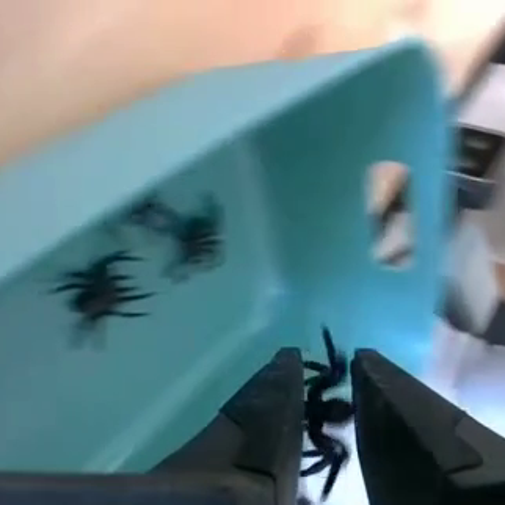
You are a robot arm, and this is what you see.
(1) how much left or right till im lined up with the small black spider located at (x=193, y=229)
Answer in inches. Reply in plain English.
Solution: With respect to the gripper tips, the lateral displacement of the small black spider located at (x=193, y=229) is 1.8 inches left.
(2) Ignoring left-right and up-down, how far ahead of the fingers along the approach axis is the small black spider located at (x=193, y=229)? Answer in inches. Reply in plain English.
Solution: Along where the gripper points, the separation between its tips and the small black spider located at (x=193, y=229) is 3.8 inches.
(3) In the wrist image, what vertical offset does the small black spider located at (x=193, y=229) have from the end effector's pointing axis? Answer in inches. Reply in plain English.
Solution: Aligning the fingers with the small black spider located at (x=193, y=229), as seen in the wrist camera, takes a vertical move of 0.3 inches up.
